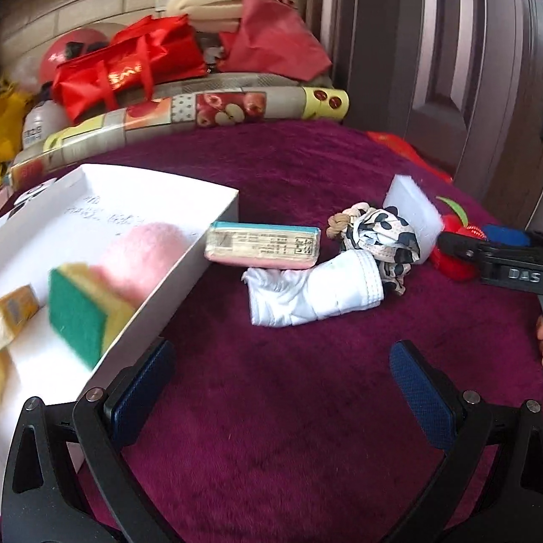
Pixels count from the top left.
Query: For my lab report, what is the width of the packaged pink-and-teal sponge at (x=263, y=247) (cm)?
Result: 2.8 centimeters
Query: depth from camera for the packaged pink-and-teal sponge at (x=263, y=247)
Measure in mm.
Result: 165 millimeters
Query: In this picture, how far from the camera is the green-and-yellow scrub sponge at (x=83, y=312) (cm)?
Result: 10.4 centimeters
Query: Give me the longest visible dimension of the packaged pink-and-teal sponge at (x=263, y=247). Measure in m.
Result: 0.074 meters
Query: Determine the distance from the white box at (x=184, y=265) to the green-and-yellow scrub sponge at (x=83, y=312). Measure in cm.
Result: 7.1 centimeters
